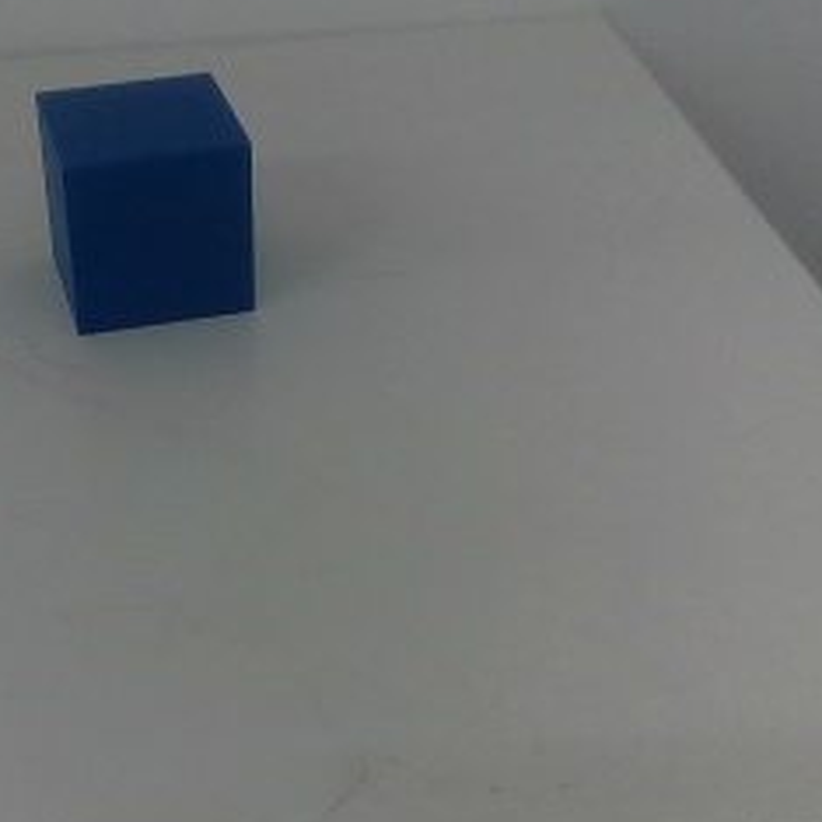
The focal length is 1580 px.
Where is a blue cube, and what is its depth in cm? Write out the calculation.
Position in the image: (152, 201)
Edge pixels: (136, 80), (166, 323)
Apparent size = sqrt((166 - 136)^2 + (323 - 80)^2) = 245 px
Actual size: about 7.0 cm
Distance from the camera = focal length * actual size / apparent size = 1580 * 7.0 / 245 = 45.1 cm
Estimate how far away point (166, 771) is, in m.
0.31
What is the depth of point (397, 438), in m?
0.40
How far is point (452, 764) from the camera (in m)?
0.31
